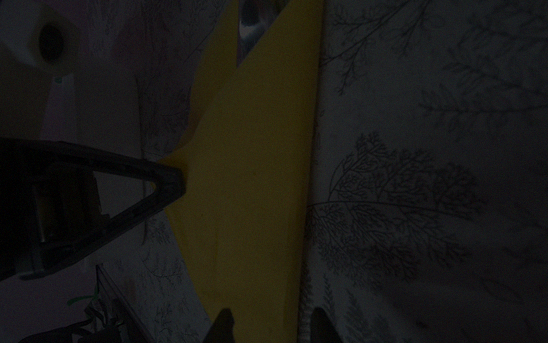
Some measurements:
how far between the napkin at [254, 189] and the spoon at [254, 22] roughly 7.4 cm
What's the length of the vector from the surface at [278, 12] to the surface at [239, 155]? roughly 6.9 cm
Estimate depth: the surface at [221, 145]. roughly 14.0 cm
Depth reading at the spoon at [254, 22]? roughly 12.2 cm
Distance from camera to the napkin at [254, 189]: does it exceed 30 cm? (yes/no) no
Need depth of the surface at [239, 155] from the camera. roughly 13.5 cm
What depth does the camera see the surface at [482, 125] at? roughly 7.7 cm
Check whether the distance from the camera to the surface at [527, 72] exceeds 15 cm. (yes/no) no
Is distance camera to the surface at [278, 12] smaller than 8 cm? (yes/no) no
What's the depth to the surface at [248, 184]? roughly 13.5 cm
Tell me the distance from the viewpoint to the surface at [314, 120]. roughly 12.2 cm
